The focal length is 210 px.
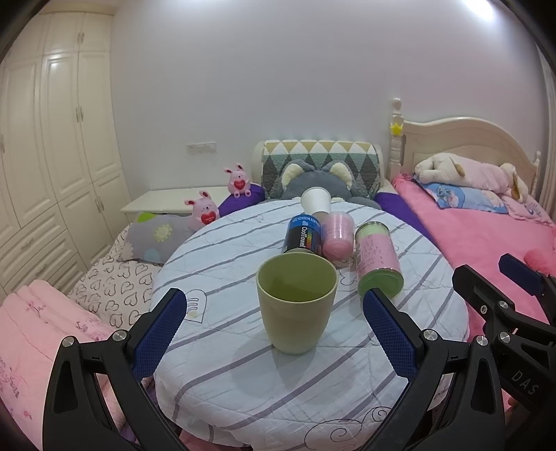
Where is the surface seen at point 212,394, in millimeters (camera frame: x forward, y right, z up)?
(168, -65, -176)

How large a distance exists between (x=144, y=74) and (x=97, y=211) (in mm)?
1170

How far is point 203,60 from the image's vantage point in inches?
39.86

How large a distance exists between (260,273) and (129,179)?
198.6cm

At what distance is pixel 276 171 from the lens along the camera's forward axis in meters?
1.12

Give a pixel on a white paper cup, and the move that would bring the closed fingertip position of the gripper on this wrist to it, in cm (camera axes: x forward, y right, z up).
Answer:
(315,200), offset (31.8, 8.9, 9.3)

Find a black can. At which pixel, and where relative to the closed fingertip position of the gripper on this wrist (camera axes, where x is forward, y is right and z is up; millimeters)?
[301,233], offset (200, 43, 26)

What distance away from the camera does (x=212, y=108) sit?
3.921ft

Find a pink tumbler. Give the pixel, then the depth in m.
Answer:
[337, 235], 0.338 m

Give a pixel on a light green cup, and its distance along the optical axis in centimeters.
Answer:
[296, 305], 16.3 centimeters

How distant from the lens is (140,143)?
4.635 ft

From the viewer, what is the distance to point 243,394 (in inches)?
6.65

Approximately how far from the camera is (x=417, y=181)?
1.01 meters

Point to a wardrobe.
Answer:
(52,155)

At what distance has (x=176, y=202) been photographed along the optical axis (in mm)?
1316

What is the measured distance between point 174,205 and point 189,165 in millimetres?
360

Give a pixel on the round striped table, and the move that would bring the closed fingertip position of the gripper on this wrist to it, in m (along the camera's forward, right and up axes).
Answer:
[243,381], offset (0.052, -0.032, -0.129)

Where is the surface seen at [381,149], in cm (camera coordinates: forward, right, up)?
(111.5, 64.7, 47.6)

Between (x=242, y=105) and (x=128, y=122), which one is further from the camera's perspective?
(x=128, y=122)

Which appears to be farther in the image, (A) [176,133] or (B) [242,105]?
(A) [176,133]

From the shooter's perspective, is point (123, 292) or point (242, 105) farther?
point (242, 105)

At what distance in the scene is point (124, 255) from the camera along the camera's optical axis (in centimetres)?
105.4

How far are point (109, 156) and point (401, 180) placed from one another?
7.343 feet
